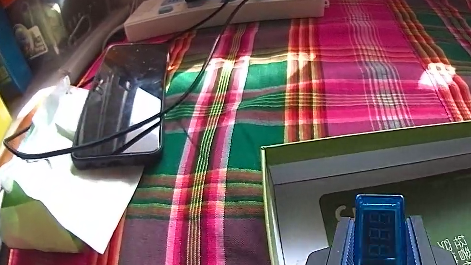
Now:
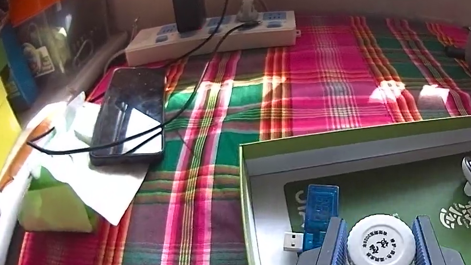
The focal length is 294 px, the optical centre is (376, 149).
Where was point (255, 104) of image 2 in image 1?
[277, 87]
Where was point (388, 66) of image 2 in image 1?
[433, 46]
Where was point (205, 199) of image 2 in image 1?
[216, 216]
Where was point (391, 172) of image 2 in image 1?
[452, 181]
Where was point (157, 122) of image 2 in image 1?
[156, 110]
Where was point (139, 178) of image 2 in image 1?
[132, 185]
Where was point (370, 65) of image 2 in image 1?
[412, 43]
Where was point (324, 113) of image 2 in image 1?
[365, 100]
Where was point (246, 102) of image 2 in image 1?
[266, 84]
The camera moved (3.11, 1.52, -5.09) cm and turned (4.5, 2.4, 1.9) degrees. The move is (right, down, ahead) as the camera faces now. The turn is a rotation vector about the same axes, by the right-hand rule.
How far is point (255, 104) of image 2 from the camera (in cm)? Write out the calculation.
Match in image 1: (277, 87)
Lens distortion: too large to triangulate
Depth ≈ 27.3 cm
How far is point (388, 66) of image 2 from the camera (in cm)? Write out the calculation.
Match in image 1: (433, 46)
Lens distortion: too large to triangulate
Depth ≈ 36.7 cm
